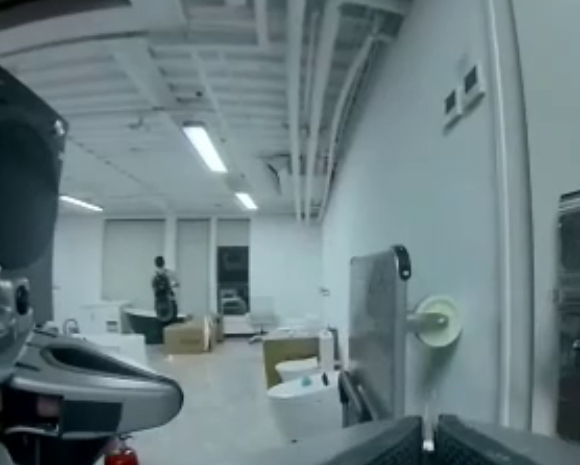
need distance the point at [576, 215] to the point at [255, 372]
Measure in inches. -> about 170.9 in
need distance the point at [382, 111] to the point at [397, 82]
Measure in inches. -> about 9.3 in
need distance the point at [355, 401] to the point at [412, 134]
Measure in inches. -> about 35.1 in
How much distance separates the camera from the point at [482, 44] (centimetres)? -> about 56.1 cm
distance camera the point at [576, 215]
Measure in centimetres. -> about 26.5 cm
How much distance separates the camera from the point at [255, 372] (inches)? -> about 162.1 in
